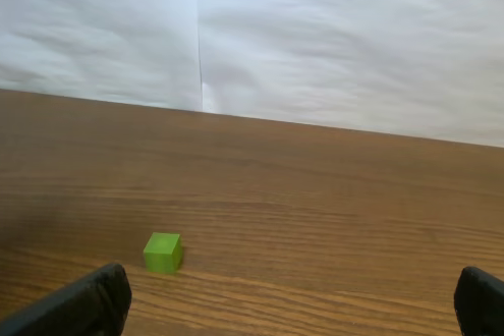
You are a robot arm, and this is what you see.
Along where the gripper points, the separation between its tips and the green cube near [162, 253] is 16.2 centimeters.
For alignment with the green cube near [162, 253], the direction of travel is left.
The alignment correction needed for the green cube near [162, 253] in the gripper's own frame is 12.1 centimeters left and 12.9 centimeters down.
